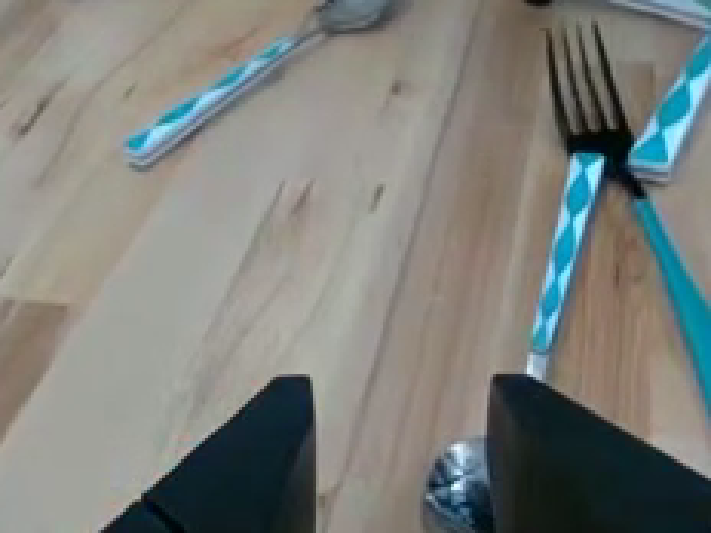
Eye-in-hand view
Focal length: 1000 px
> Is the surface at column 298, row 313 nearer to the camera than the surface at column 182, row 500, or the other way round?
The surface at column 182, row 500
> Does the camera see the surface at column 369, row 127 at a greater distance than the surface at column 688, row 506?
Yes
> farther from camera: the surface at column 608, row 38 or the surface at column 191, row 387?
The surface at column 608, row 38
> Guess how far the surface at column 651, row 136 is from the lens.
Around 35.5 cm
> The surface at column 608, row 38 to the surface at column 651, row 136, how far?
Around 9.3 cm
